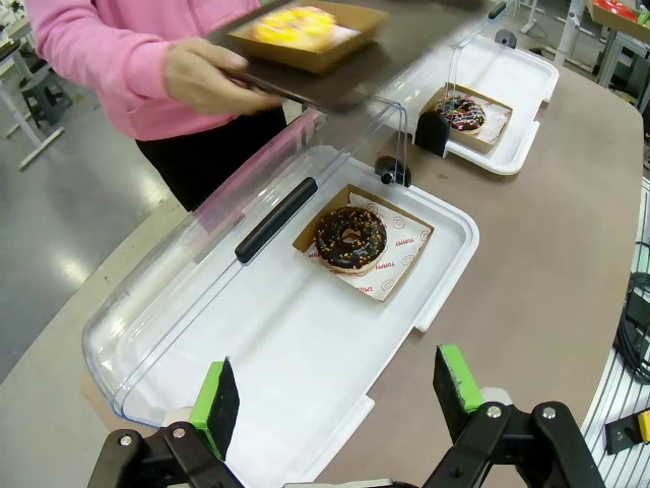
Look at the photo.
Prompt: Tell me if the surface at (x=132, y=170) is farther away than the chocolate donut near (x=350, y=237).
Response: Yep

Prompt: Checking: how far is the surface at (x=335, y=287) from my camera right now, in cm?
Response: 47.3 cm

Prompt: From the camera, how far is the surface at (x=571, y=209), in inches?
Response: 19.9 in

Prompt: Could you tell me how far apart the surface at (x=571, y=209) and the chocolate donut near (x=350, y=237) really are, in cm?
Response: 37.4 cm

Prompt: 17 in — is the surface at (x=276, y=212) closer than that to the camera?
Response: Yep

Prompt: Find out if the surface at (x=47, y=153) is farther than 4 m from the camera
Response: Nope

